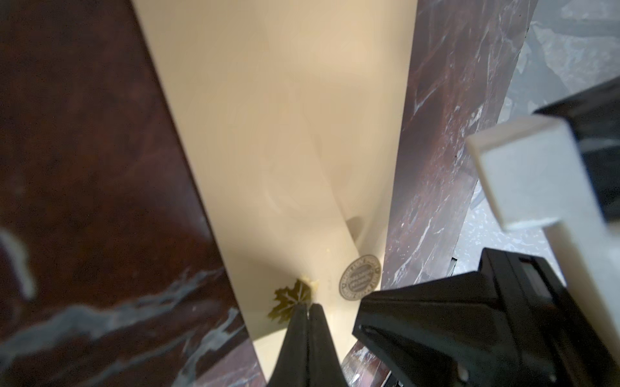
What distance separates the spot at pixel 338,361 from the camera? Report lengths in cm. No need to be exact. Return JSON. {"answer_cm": 6}
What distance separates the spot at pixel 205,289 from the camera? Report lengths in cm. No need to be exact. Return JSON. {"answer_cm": 7}
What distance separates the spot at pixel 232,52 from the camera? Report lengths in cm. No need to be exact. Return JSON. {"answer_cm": 5}
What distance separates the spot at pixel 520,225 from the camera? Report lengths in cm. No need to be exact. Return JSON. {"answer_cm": 7}
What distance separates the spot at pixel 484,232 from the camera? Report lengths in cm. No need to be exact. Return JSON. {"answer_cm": 53}
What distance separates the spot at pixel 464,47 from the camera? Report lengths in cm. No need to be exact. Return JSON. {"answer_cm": 16}
